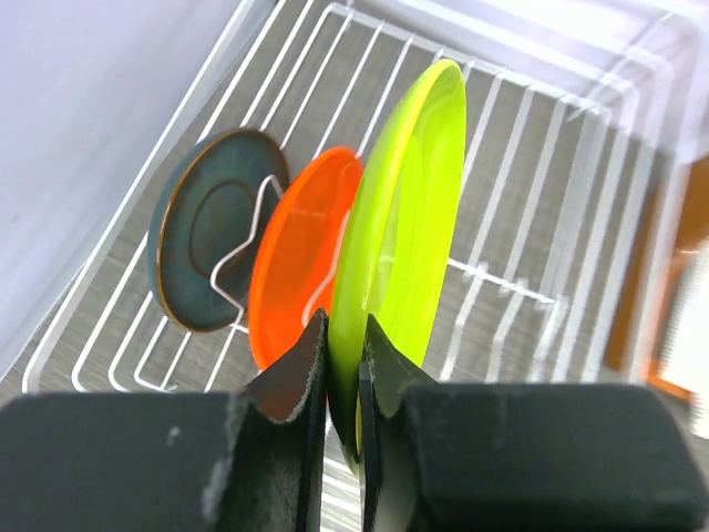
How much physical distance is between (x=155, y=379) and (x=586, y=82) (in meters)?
0.44

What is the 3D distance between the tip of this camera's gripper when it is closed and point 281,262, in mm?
94

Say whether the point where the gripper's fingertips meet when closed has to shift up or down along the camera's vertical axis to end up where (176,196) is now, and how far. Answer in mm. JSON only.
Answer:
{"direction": "up", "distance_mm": 56}

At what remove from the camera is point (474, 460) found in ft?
0.11

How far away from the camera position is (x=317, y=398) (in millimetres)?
98

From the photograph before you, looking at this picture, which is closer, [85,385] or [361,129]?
[85,385]

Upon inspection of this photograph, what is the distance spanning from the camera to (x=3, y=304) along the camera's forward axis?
1.033 ft

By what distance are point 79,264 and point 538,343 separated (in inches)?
14.85

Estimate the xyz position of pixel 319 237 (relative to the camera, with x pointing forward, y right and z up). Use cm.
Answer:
(27.9, -2.3, 2.0)

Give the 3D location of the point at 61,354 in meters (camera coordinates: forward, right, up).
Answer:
(0.325, -0.222, -0.065)

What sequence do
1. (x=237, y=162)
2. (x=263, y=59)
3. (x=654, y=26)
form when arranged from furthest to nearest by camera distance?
(x=263, y=59) > (x=654, y=26) > (x=237, y=162)

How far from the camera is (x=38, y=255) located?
320 mm

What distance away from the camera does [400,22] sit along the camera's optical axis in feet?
1.34

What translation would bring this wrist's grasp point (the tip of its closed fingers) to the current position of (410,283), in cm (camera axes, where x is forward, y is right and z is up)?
(7.2, 3.1, 1.1)

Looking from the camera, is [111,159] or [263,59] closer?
[111,159]

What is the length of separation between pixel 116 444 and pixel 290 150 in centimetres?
36.9

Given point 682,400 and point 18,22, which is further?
point 682,400

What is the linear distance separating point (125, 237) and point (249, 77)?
0.18 meters

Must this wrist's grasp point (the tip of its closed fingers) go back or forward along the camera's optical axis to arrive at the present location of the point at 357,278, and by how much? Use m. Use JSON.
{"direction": "back", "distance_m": 0.044}

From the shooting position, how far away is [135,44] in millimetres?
306

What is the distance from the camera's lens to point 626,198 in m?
0.39

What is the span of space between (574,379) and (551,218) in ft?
0.45

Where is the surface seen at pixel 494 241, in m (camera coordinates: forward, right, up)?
(0.376, 0.120, 0.024)

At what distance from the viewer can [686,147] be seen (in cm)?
38.8

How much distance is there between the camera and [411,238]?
8.52 inches

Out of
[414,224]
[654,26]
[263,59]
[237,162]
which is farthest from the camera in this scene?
[263,59]
